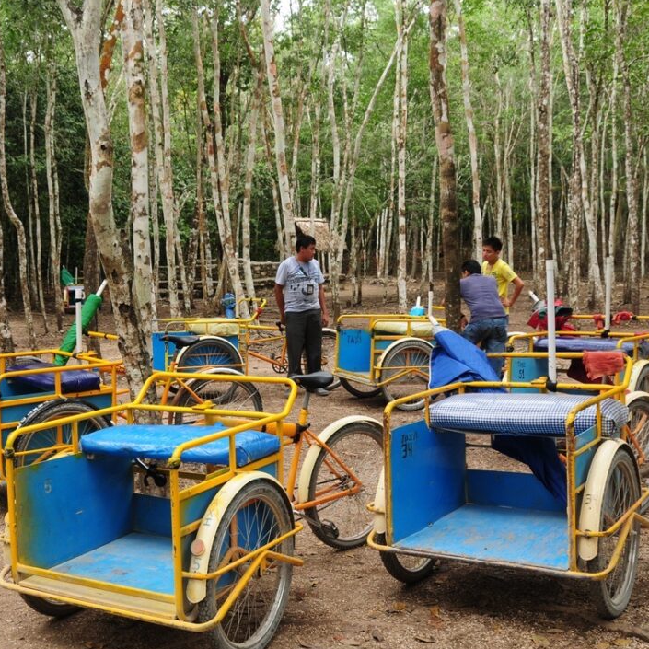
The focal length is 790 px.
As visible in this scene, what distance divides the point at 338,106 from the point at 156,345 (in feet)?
57.0

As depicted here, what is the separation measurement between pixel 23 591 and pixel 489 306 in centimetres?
549

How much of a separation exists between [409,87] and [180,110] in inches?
408

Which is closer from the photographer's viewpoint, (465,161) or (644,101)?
(644,101)

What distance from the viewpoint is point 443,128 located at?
25.2 ft

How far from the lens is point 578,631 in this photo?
11.6 feet

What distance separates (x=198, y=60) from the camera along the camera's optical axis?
14.6 m

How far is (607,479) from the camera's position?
3477mm

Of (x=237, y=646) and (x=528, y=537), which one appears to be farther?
(x=528, y=537)

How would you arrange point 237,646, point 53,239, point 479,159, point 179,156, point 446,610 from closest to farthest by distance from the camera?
1. point 237,646
2. point 446,610
3. point 53,239
4. point 179,156
5. point 479,159

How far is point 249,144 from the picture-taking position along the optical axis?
648 inches

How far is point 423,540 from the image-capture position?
12.5 ft

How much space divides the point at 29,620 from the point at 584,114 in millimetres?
25011

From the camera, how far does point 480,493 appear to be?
4442 mm

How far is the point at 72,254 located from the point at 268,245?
26.0 ft

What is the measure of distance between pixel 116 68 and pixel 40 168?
4.08 m

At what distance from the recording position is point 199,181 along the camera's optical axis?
16.9 metres

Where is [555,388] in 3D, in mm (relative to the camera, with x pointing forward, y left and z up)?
(3871, -1131, -311)

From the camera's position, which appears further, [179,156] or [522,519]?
[179,156]

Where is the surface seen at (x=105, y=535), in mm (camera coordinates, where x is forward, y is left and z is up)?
(3728, 1040, -1000)

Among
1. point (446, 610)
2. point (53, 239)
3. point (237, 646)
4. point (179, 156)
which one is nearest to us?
point (237, 646)

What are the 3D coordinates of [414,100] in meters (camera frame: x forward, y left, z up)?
(26.49, -3.02, 7.49)

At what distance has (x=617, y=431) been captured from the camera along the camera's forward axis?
388 cm
